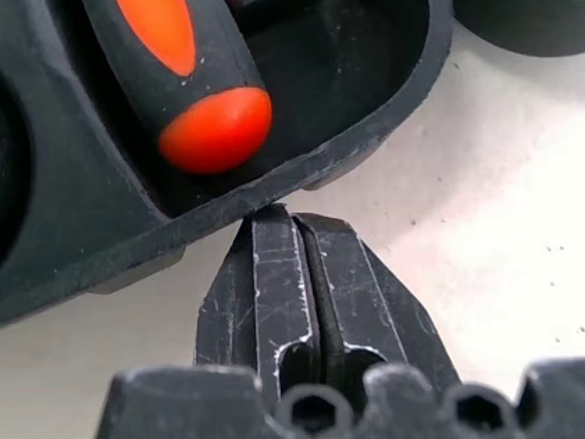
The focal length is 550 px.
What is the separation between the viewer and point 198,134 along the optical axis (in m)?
0.10

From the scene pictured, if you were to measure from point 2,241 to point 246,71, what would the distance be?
2.02 inches

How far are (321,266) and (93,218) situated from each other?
39 millimetres

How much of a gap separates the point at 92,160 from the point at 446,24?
68mm

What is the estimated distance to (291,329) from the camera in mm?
66

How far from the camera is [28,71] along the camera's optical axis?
97 millimetres

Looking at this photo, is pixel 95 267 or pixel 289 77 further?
pixel 289 77

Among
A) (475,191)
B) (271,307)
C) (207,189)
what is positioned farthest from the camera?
(475,191)

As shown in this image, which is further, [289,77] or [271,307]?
[289,77]

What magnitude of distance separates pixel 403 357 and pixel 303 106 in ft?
0.23

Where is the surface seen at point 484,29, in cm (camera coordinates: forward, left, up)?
(13.2, -4.5, 4.5)

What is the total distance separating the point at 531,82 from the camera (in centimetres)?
13.4

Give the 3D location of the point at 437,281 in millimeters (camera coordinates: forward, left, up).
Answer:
(123, -31, -13)

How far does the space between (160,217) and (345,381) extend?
4.1cm

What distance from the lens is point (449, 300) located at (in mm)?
122

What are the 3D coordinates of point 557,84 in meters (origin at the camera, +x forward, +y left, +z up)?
(0.133, -0.062, 0.032)

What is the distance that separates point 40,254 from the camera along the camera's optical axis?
0.280 feet

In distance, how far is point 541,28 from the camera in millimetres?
123

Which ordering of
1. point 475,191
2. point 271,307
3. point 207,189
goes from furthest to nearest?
point 475,191, point 207,189, point 271,307

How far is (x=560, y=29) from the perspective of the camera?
12.2cm

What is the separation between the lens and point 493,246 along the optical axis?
4.91 inches

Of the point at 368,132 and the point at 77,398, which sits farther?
the point at 77,398
